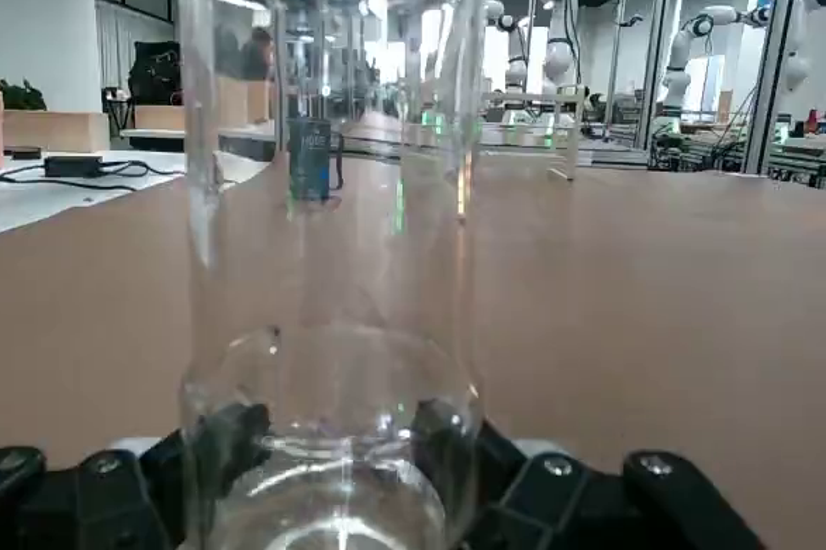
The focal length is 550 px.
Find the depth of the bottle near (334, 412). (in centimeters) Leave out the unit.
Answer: 9
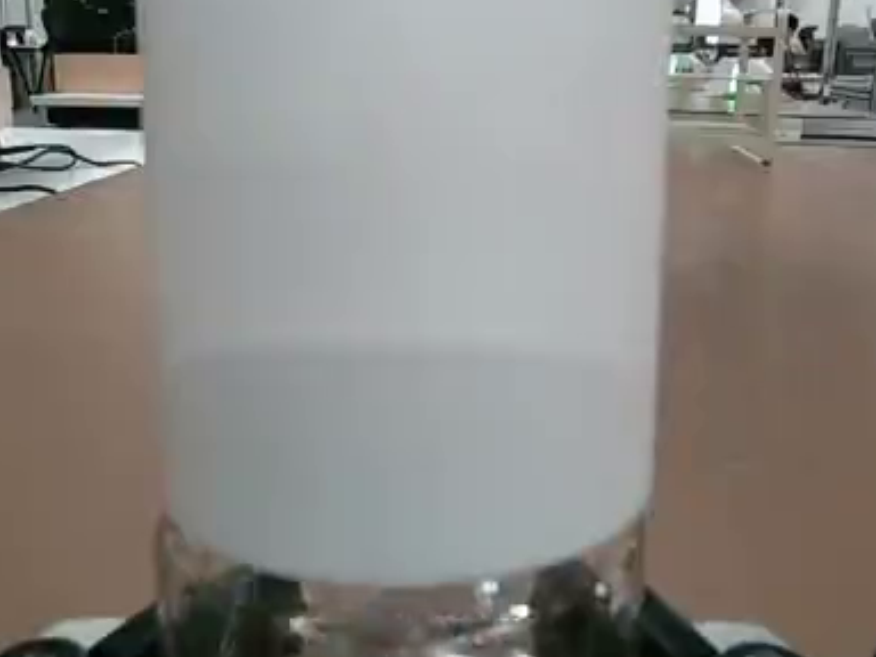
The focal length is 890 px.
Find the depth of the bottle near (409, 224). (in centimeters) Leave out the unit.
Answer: 8
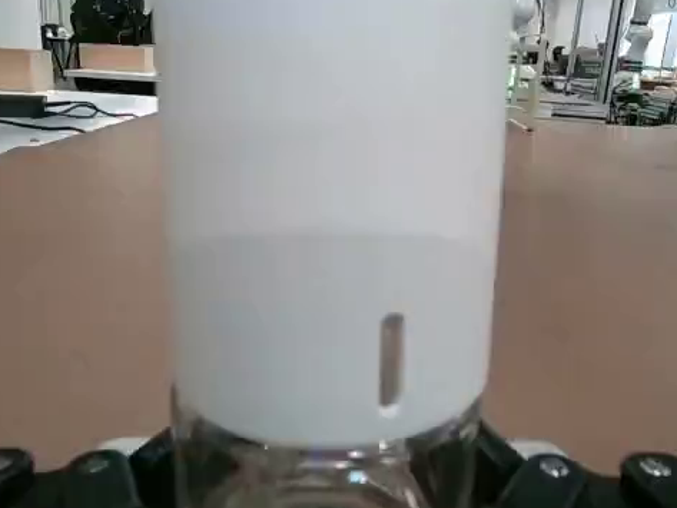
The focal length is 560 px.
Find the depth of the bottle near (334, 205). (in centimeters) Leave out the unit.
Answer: 8
